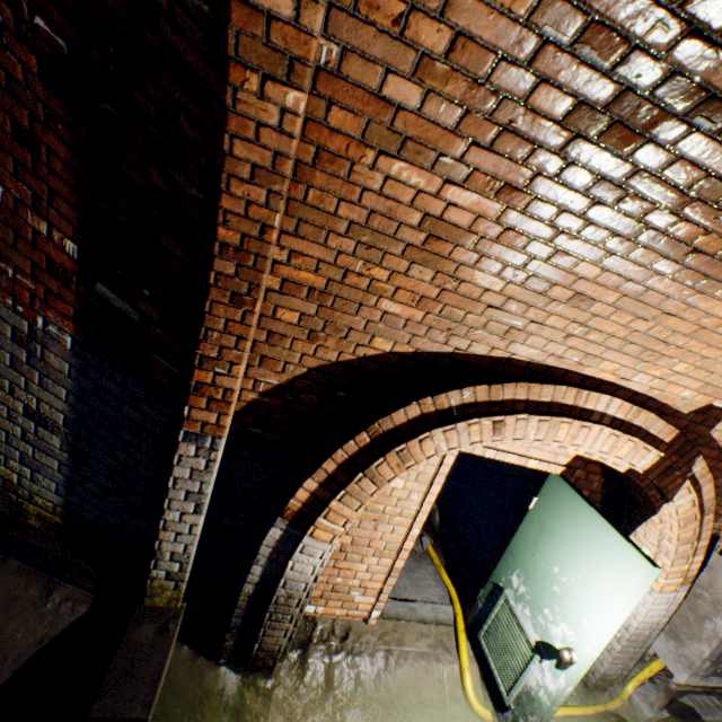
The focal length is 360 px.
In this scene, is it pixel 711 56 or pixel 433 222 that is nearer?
pixel 711 56

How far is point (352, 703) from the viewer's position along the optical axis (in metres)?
3.08

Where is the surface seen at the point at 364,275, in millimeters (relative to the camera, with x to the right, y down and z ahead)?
(22, -480, 2033)

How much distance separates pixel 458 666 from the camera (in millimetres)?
3537

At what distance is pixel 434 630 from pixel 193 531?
284cm

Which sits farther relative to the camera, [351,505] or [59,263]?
[351,505]

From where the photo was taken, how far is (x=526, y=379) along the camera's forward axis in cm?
249

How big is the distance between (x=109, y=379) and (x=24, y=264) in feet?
2.53

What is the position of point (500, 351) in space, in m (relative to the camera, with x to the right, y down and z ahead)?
(0.93, -0.06, 2.42)

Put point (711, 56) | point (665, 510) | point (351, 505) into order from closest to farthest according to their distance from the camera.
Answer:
point (711, 56), point (351, 505), point (665, 510)

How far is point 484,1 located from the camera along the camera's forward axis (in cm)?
101

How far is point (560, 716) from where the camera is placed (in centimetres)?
358

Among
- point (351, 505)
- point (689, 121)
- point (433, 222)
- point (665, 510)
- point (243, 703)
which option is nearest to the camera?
point (689, 121)

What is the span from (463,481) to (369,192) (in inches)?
181

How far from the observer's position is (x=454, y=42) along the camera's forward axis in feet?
3.67

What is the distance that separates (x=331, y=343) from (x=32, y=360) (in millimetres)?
1825

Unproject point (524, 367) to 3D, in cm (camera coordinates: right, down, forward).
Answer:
(114, 4, 251)

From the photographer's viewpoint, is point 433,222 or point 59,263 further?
point 59,263

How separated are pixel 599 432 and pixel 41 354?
12.3 feet

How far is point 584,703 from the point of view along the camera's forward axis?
3.75 meters

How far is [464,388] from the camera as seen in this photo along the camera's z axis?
2.39 meters

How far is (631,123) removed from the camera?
124cm

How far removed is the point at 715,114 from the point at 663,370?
1.88 m
